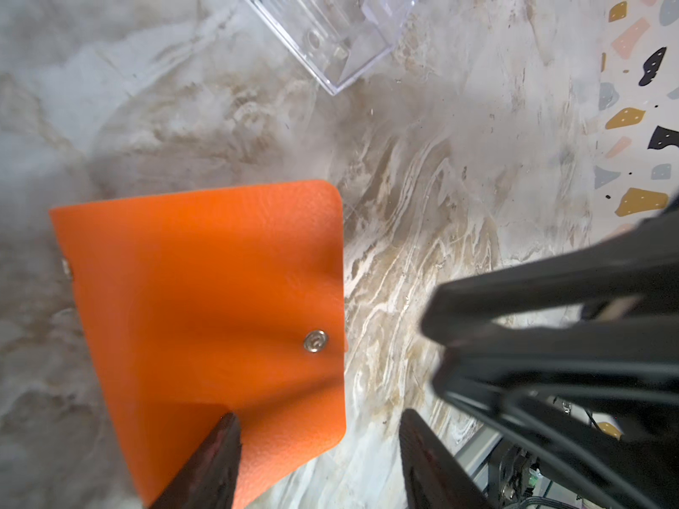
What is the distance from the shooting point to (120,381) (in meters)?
0.074

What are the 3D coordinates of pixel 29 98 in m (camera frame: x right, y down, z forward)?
(-0.080, -0.038, 0.070)

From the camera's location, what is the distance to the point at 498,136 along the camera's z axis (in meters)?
0.247

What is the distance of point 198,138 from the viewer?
9.7cm

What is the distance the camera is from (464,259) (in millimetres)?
221

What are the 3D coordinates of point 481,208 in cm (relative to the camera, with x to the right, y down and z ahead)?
(11.0, -3.2, 23.4)

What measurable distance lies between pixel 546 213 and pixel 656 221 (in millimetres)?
300

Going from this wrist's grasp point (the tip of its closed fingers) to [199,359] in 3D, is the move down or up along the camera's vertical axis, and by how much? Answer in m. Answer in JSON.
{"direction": "up", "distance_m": 0.026}

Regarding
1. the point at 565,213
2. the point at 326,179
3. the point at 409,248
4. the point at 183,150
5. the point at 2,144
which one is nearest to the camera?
the point at 2,144

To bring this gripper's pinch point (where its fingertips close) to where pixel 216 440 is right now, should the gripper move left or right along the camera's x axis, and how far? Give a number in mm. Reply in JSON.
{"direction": "left", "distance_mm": 27}

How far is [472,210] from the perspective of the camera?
0.225m

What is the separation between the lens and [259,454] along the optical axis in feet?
0.321

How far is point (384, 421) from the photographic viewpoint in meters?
0.170

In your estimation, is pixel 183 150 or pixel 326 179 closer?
pixel 183 150

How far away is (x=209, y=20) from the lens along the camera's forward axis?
99 millimetres

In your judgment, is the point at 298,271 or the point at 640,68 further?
the point at 640,68

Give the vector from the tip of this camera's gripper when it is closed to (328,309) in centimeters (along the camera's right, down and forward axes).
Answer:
(0.3, -3.7, 0.9)

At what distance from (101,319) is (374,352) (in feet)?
0.419

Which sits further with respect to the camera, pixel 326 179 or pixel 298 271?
pixel 326 179

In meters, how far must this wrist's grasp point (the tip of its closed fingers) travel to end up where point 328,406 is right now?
0.018

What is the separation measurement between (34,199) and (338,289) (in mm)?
90

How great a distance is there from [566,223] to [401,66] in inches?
13.44

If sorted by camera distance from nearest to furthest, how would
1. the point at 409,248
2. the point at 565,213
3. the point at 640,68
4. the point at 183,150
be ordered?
the point at 183,150 → the point at 409,248 → the point at 565,213 → the point at 640,68

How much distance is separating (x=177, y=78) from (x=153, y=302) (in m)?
0.068

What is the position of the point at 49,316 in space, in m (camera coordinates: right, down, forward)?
(-0.081, 0.016, 0.073)

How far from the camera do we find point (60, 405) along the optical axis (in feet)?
0.246

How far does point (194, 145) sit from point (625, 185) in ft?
2.123
